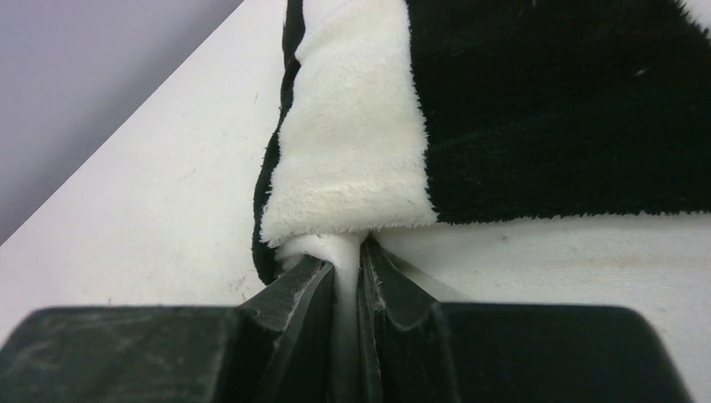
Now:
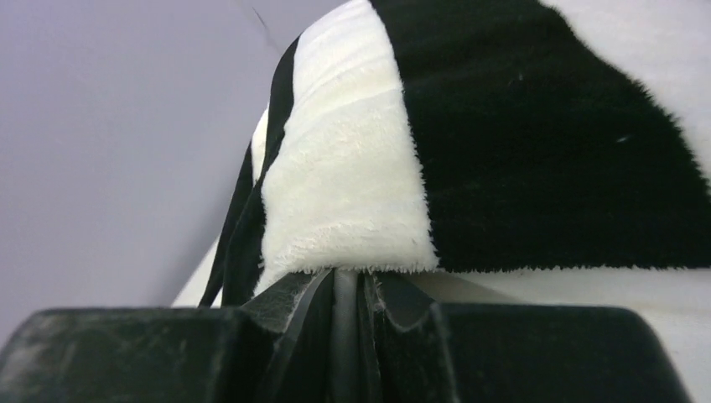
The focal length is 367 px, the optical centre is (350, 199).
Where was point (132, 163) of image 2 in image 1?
out of view
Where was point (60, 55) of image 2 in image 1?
out of view
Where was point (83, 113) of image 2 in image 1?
out of view
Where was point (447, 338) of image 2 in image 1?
on the gripper
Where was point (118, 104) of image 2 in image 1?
out of view
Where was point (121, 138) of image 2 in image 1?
out of view
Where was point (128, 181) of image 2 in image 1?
out of view
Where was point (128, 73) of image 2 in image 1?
out of view
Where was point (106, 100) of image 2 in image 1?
out of view
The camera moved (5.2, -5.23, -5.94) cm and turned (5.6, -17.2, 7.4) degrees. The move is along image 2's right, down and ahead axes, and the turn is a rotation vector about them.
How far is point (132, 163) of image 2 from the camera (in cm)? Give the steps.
In image 1: out of view, so can't triangulate
Depth: about 57.4 cm
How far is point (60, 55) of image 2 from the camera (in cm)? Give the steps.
In image 1: out of view, so can't triangulate
Depth: about 48.8 cm
